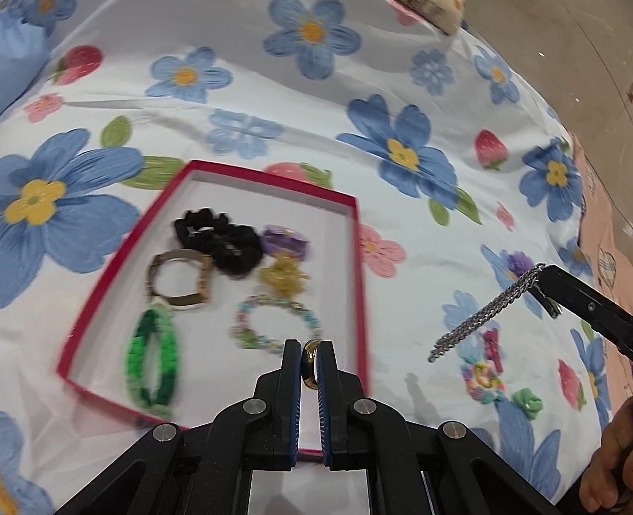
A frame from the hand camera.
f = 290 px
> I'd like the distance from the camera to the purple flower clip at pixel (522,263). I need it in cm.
45.4cm
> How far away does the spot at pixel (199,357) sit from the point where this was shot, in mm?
193mm
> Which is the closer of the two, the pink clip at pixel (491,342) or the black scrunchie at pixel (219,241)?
The black scrunchie
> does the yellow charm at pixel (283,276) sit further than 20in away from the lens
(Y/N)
N
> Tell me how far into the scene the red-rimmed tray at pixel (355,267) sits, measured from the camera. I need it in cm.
28.2cm
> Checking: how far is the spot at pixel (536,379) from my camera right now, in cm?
29.0cm
